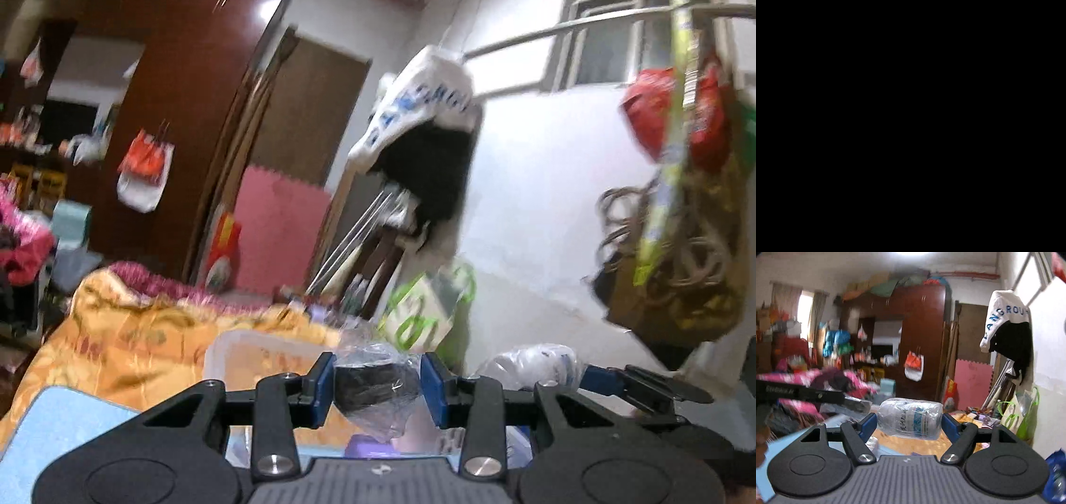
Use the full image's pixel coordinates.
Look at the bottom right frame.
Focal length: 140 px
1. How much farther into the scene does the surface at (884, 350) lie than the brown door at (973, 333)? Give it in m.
0.60
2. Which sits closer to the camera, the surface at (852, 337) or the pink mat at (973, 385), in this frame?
pink mat at (973, 385)
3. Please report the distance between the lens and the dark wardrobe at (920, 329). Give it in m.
2.39
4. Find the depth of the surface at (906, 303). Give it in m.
2.44
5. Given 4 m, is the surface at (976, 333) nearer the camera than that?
yep
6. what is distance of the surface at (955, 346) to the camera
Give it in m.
2.56
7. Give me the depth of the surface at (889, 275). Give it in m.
2.54
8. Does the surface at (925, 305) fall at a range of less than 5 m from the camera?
yep
